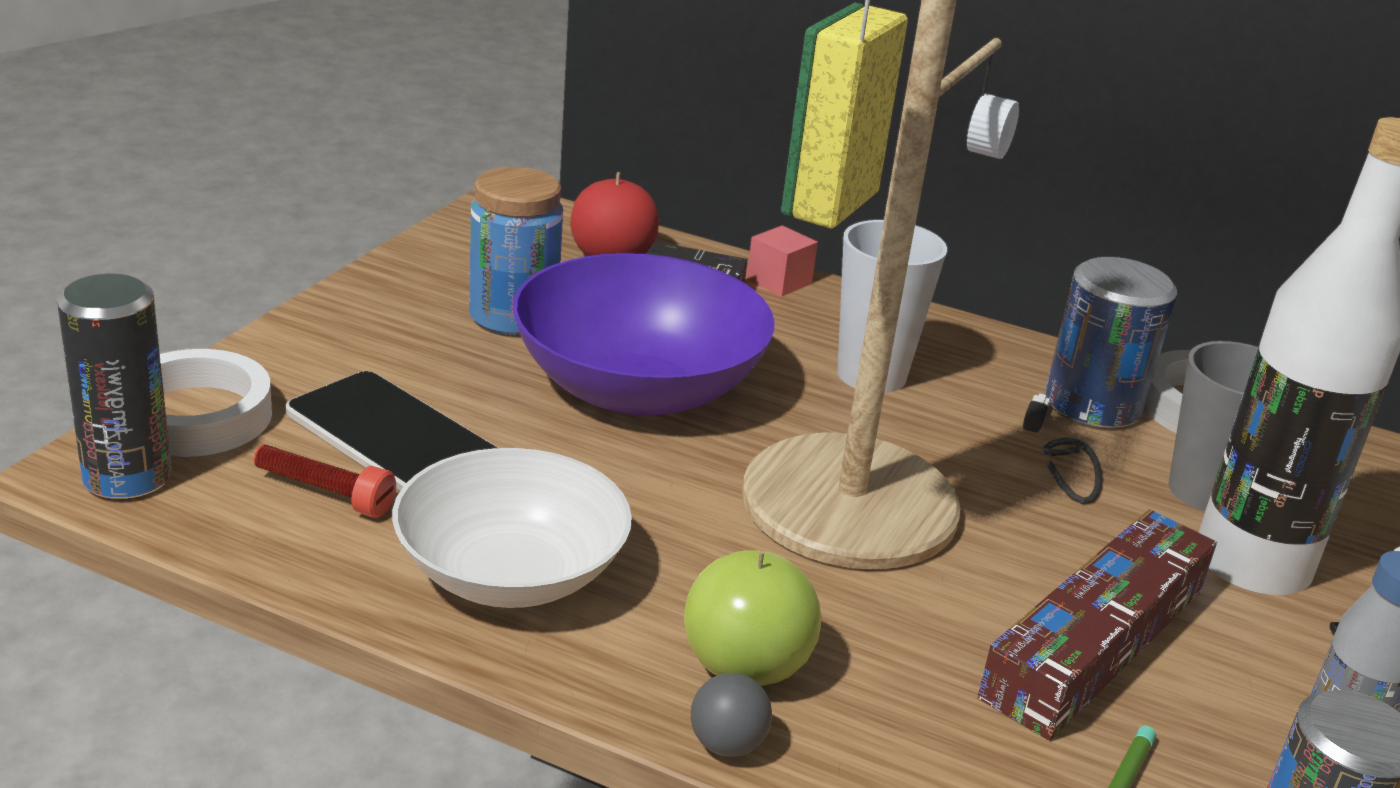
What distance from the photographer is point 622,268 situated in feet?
3.789

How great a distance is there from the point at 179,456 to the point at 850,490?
437 millimetres

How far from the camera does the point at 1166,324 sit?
1.084m

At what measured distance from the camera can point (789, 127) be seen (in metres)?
1.431

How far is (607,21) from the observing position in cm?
146.3

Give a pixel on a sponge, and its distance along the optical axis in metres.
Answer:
[842,113], 0.747 metres

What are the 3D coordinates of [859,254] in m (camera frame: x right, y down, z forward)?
(0.114, -0.100, 1.073)

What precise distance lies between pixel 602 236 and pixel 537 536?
0.376 meters

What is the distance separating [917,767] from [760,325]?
40.2 cm

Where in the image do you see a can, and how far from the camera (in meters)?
[115,385], 0.882 meters

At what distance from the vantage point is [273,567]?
88.6cm

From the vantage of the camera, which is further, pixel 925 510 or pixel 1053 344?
pixel 1053 344

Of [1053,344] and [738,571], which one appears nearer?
[738,571]

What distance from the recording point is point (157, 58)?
411.2 cm

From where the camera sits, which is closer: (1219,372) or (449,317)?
(1219,372)

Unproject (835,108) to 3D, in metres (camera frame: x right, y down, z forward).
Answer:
(0.068, -0.142, 0.748)

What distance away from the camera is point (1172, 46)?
125.1 centimetres

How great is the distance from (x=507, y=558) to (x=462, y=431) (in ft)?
0.454

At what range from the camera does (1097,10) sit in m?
1.264
